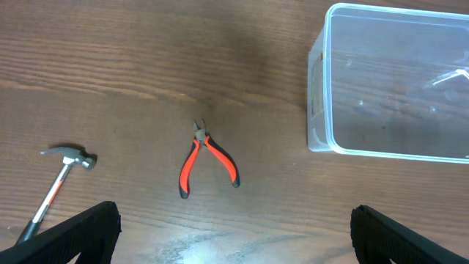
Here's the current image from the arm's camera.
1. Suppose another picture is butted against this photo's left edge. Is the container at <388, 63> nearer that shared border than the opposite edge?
no
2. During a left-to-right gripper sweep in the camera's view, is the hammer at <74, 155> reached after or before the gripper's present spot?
before
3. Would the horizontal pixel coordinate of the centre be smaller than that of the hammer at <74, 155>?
no
